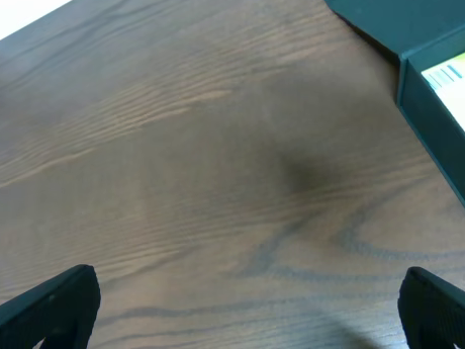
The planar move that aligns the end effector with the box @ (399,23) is 17.3cm right and 5.6cm up.
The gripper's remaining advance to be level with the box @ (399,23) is 33.4cm.
